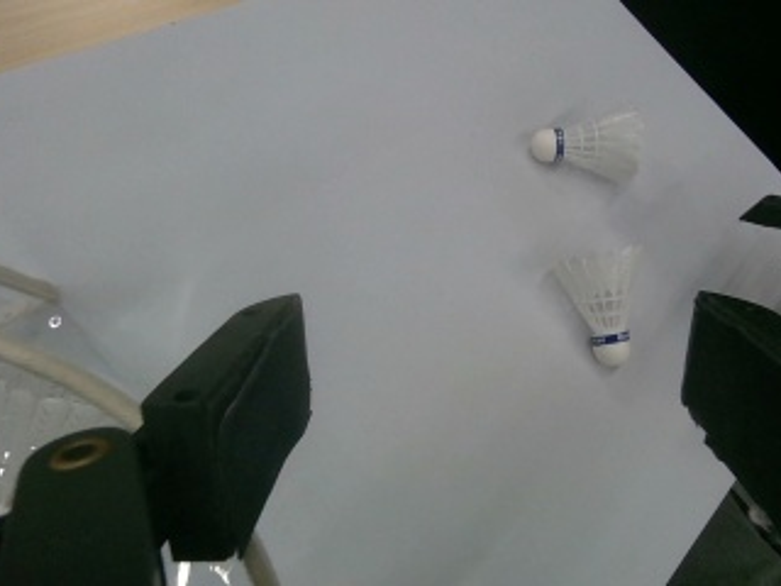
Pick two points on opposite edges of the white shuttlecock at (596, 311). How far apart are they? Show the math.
Actual size ≈ 7.1 cm
Endpoints: (596, 255), (596, 357)
Size in the image = 357 − 255 = 102 px
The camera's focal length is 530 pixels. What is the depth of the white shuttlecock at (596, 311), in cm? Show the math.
Depth = focal length × actual size / size in the image = 530 × 7.1 / 102 = 36.9 cm
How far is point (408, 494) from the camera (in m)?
0.304
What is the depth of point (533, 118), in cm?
44.0
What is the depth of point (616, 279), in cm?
35.0
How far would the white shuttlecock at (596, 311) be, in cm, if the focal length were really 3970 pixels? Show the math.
Depth = focal length × actual size / size in the image = 3970 × 7.1 / 102 = 276.3 cm
